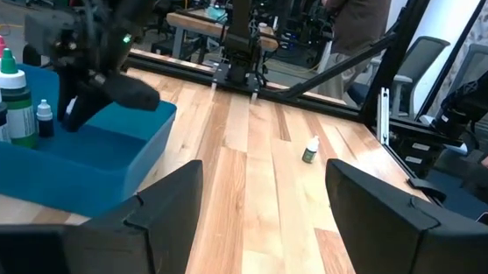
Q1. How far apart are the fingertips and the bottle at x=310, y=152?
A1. 39.6 cm

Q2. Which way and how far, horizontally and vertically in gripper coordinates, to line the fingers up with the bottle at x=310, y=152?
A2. right 10.8 cm and down 15.7 cm

